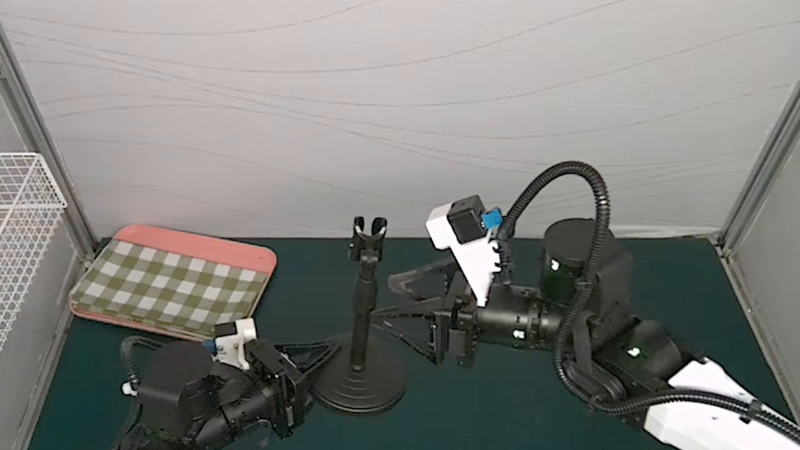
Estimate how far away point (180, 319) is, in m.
1.121
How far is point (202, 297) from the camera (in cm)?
114.8
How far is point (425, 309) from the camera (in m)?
0.611
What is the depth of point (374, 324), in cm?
64.5
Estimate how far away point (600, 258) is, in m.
0.540
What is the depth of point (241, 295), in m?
1.142
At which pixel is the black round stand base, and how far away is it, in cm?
(349, 392), 72.4 cm
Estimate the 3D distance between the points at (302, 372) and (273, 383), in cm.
3.5
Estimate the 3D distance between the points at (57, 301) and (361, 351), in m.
0.710
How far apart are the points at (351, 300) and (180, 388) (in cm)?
18.4
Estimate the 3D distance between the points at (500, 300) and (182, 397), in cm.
30.5
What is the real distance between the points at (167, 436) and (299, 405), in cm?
14.8
